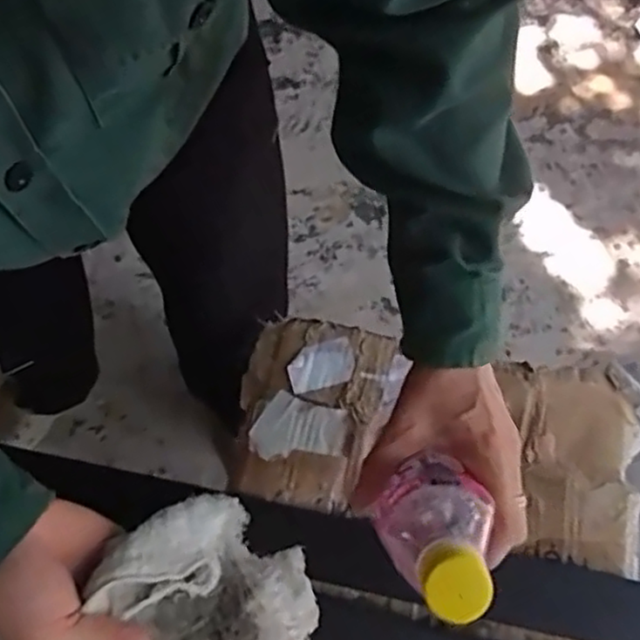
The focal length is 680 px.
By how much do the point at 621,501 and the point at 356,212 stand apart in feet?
2.99

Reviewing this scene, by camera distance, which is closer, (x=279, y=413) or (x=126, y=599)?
(x=126, y=599)

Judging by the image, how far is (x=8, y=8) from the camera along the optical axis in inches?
8.95

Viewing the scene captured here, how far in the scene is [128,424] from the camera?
1.21 meters

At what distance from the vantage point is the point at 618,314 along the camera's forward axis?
1.26m

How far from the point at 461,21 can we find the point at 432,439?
22.6 centimetres

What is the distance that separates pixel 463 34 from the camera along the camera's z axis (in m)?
0.33

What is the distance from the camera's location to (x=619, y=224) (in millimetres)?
1343

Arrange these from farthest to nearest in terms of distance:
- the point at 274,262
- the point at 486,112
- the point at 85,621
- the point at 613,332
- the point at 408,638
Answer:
1. the point at 613,332
2. the point at 274,262
3. the point at 408,638
4. the point at 486,112
5. the point at 85,621

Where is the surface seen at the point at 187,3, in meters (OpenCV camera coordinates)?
(-0.051, -0.121, 0.252)

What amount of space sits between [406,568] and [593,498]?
27.4 centimetres

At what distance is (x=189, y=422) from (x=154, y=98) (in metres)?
0.94

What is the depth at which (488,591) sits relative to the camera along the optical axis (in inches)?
11.85

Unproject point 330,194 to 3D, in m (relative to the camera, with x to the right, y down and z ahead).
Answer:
(0.021, -0.264, 1.404)

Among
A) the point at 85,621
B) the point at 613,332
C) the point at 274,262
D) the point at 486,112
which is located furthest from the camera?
the point at 613,332

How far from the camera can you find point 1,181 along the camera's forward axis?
308 millimetres

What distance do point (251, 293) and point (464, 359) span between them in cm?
46.2

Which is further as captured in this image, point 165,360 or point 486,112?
point 165,360

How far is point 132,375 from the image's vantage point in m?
1.24

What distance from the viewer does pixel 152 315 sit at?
129.2 centimetres

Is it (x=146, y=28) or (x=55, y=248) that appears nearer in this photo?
(x=146, y=28)

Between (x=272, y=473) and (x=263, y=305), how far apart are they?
0.30m

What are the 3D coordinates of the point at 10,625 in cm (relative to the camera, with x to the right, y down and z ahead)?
(-14.0, 13.8, 30.7)
